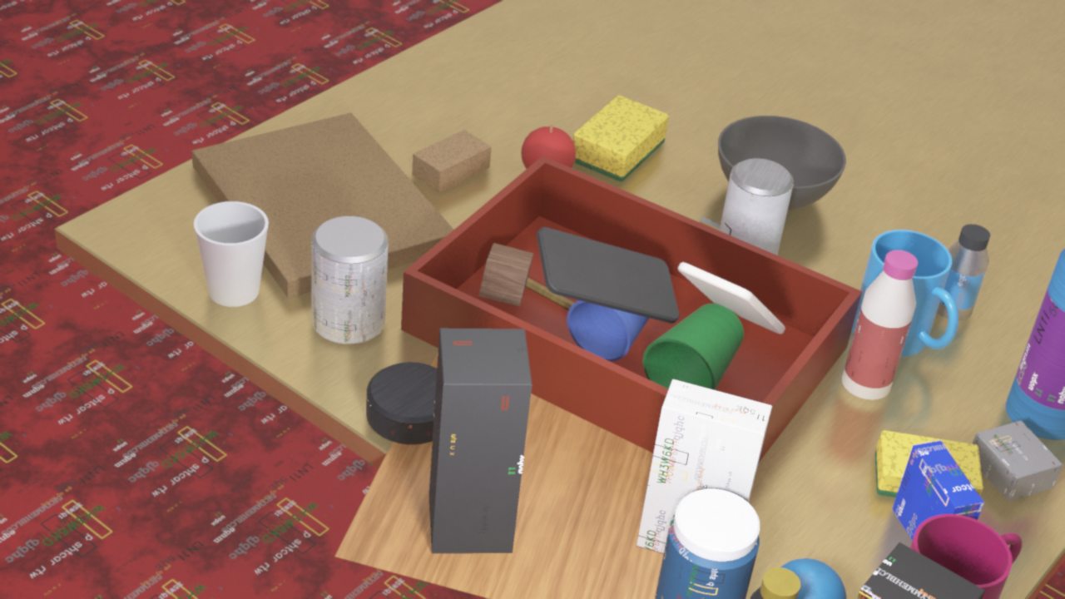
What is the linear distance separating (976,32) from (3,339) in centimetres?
163.5

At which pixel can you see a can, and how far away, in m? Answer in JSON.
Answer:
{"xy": [349, 279], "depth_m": 1.565}

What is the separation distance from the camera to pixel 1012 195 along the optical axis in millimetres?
1932

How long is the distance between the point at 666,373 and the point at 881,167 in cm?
50.7

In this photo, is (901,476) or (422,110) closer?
(901,476)

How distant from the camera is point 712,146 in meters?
1.957

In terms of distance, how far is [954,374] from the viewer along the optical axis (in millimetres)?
1666

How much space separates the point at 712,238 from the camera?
1694 millimetres

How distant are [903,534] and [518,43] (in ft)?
2.957

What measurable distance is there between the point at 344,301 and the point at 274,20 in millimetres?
2168

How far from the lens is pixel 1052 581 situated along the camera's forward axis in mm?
2507

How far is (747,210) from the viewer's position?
1695 mm

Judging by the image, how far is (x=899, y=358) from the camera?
160.5 centimetres

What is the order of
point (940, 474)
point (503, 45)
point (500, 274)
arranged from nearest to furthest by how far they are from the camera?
point (940, 474), point (500, 274), point (503, 45)

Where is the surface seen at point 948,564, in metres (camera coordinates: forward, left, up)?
(1.436, -0.367, -0.234)

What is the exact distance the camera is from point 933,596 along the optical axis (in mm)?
1276

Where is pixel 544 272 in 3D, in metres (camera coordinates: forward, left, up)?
(1.554, -0.012, 0.026)

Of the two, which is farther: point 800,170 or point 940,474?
point 800,170
